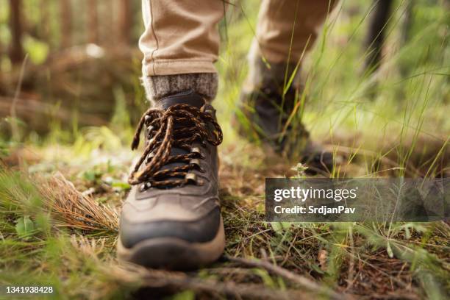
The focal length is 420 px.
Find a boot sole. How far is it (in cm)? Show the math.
Location: (173, 252)
Edges: (118, 256), (224, 248)
Size in the image = √((224 − 118)² + (256 − 248)²) = 106 px
Physical size ≈ 10.2 cm
Distance from the camera = focal length × physical size / size in the image = 420 × 10.2 / 106 = 40.4 cm
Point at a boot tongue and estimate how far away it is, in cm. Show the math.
Location: (178, 100)
Edges: (170, 179), (184, 91)
Size in the image = √((184 − 170)² + (179 − 91)²) = 89 px
Physical size ≈ 11.4 cm
Distance from the camera = focal length × physical size / size in the image = 420 × 11.4 / 89 = 53.8 cm
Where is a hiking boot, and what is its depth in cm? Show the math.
Location: (175, 187)
Edges: (165, 267), (185, 92)
Size in the image = √((185 − 165)² + (267 − 92)²) = 176 px
Physical size ≈ 19.2 cm
Distance from the camera = focal length × physical size / size in the image = 420 × 19.2 / 176 = 45.8 cm
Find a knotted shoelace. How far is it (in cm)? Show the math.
Location: (168, 137)
Edges: (134, 184), (204, 106)
Size in the image = √((204 − 134)² + (184 − 106)²) = 105 px
Physical size ≈ 12.6 cm
Distance from the camera = focal length × physical size / size in the image = 420 × 12.6 / 105 = 50.4 cm
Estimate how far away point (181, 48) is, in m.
0.518
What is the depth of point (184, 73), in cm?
53.4
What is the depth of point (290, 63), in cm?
72.3
